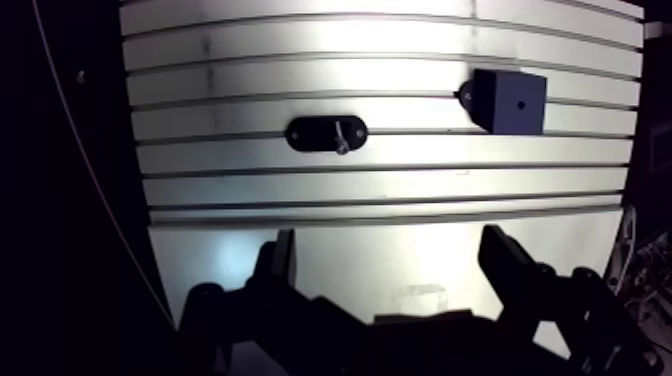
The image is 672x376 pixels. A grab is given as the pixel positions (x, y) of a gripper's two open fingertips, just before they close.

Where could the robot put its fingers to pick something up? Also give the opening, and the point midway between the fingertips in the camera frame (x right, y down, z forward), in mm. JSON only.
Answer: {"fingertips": [[484, 133], [492, 64]], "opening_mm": 89, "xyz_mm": [208, -116, 436]}

